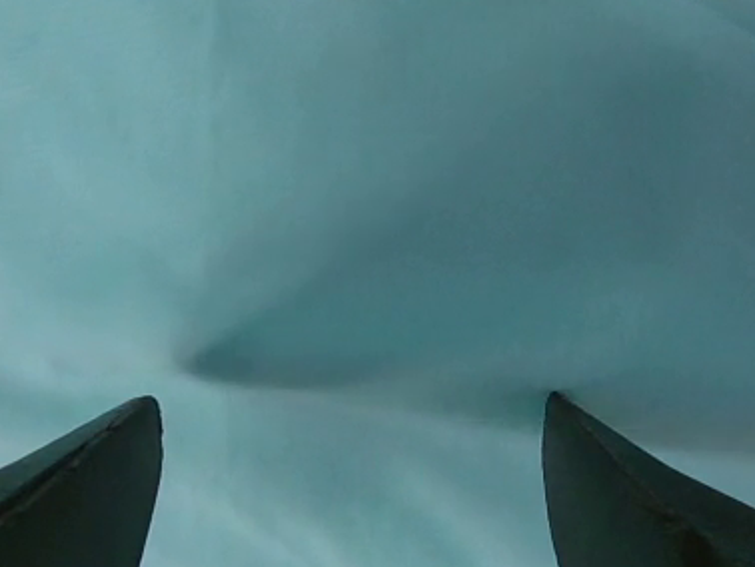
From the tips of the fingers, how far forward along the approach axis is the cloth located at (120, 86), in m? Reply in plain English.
In the gripper's forward direction, the gap from the tips to the cloth located at (120, 86) measures 0.041 m.
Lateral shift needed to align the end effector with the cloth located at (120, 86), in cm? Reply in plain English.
I need to move sideways to line up with the cloth located at (120, 86), and the move is 4.1 cm to the left.
